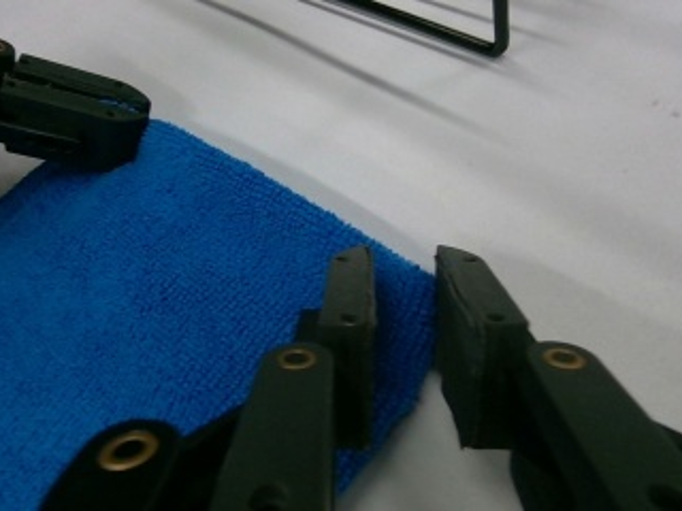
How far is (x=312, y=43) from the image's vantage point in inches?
6.93

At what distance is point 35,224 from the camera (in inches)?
6.07

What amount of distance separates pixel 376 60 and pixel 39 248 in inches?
4.92

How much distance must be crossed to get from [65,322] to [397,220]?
0.092 meters

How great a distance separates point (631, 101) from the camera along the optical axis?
0.401ft

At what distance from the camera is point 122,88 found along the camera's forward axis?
0.165 meters

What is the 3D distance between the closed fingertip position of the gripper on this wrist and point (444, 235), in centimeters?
2.0

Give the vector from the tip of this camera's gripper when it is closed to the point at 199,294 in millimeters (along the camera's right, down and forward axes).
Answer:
(-48, 3, 1)

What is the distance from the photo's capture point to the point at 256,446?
0.052 m

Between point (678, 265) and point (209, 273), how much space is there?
0.359 feet

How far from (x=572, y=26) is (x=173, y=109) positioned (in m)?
0.145

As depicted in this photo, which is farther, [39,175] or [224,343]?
[39,175]

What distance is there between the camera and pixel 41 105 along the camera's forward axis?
0.469 feet

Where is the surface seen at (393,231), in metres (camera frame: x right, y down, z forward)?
(0.015, -0.007, 0.127)

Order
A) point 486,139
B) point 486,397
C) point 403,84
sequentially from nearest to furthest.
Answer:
1. point 486,397
2. point 486,139
3. point 403,84

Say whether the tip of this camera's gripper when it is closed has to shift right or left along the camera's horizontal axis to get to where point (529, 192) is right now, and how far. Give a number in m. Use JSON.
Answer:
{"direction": "right", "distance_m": 0.035}

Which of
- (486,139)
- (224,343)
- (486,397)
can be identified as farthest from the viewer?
(486,139)

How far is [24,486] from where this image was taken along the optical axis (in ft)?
0.326

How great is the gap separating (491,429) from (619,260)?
0.192ft

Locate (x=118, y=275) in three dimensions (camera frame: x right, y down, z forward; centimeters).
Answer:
(-6.0, 0.5, 12.8)

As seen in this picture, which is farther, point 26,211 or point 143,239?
point 26,211

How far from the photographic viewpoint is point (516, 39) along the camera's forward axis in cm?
14.5

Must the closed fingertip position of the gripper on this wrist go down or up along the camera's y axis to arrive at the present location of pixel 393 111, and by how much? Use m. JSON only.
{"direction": "up", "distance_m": 0.052}

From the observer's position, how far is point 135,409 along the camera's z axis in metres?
0.101

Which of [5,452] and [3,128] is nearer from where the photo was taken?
[5,452]

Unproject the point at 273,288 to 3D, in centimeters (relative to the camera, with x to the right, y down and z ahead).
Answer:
(-1.5, 0.8, 10.7)

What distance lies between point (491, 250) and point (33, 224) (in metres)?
0.144
